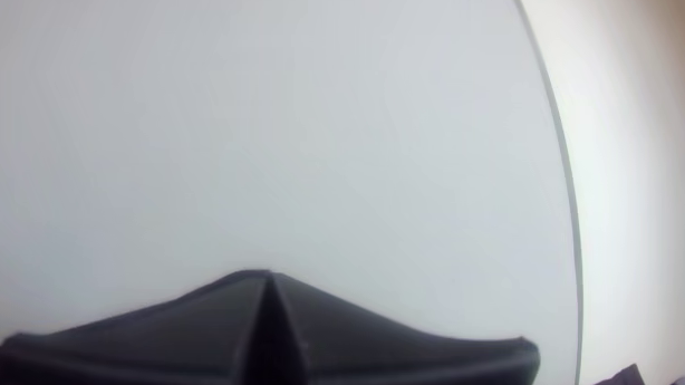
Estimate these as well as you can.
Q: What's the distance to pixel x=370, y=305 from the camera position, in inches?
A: 24.1 inches.
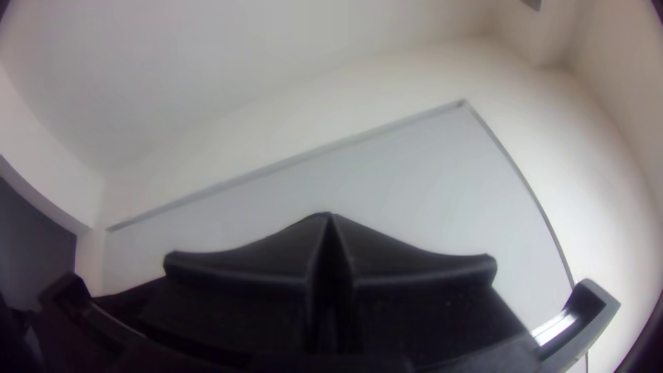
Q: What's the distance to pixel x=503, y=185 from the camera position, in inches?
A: 24.1 inches.
